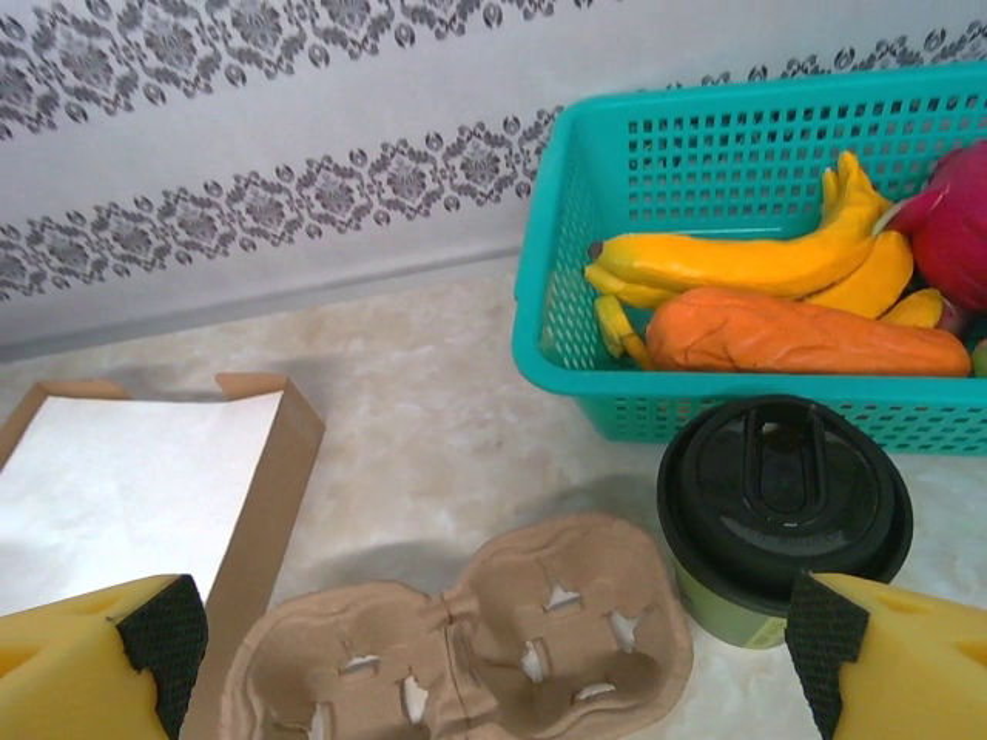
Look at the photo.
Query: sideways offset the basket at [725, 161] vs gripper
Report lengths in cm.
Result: 16.9 centimeters to the right
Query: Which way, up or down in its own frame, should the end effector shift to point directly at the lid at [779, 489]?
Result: down
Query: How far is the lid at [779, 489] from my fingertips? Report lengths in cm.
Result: 16.4 centimeters
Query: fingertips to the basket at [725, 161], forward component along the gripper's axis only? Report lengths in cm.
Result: 39.3 centimeters
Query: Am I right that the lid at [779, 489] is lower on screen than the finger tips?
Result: no
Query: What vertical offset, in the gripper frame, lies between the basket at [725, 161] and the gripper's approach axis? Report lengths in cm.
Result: 2.3 centimeters up
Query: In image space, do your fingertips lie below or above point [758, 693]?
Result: above
